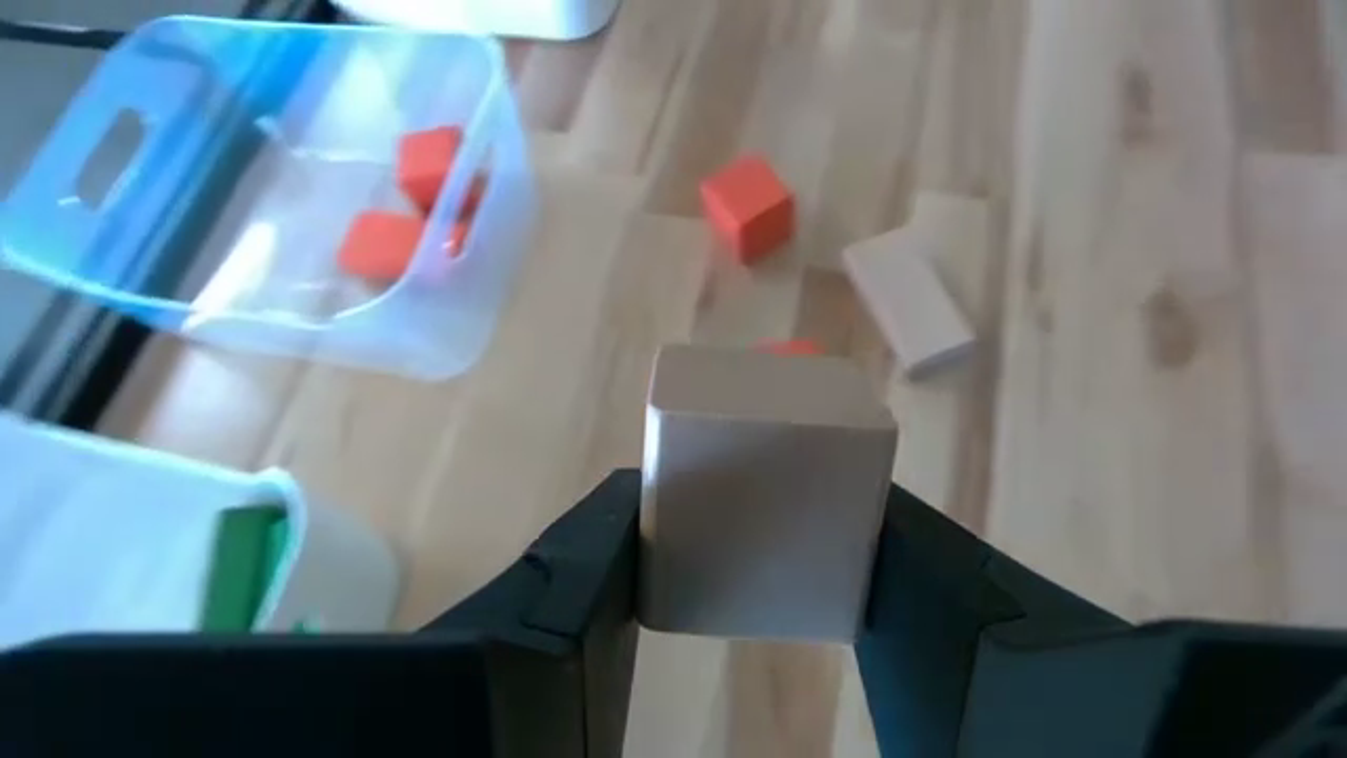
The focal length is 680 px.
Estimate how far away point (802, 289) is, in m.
0.303
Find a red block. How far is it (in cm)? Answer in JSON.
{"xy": [746, 192], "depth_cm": 29.3}
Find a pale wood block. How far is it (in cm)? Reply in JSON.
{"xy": [769, 424], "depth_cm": 8.0}
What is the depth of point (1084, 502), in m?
0.252
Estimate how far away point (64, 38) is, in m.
1.947
